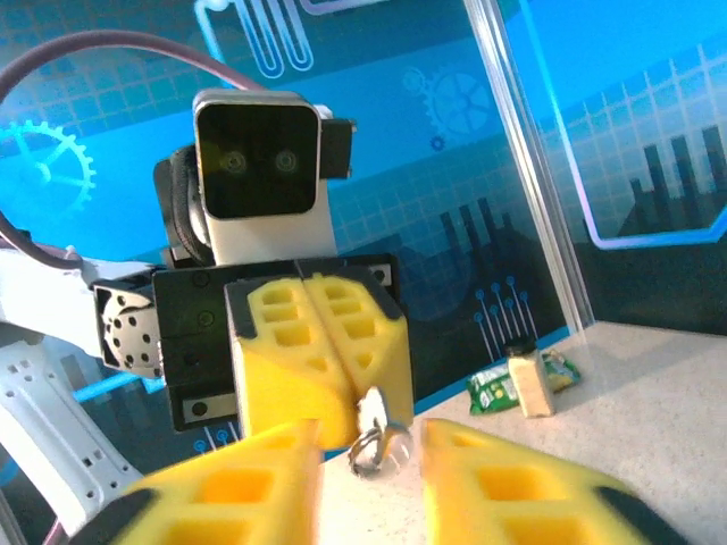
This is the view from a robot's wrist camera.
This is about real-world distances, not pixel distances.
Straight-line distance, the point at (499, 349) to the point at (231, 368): 30 inches.
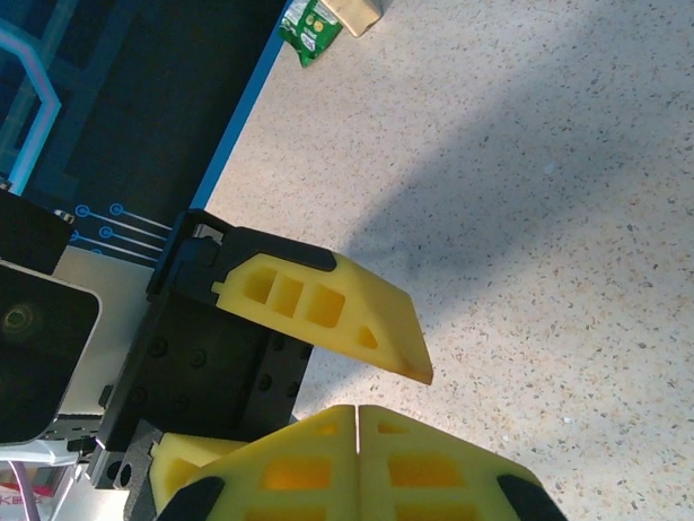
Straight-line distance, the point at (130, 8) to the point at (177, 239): 22 inches.
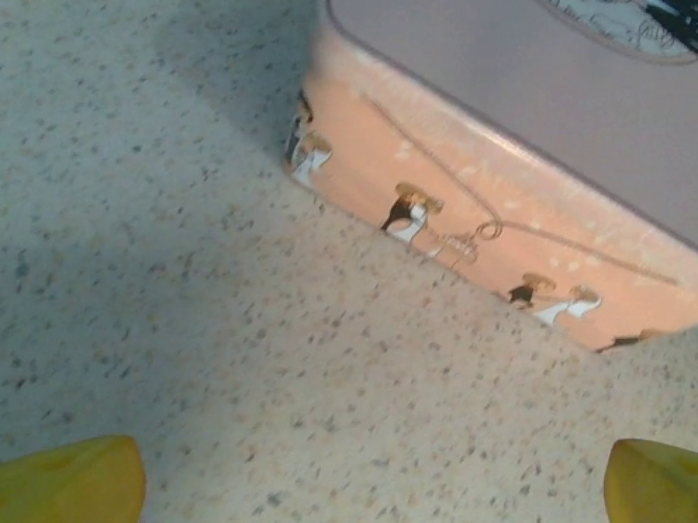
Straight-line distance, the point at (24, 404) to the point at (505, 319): 7 inches.
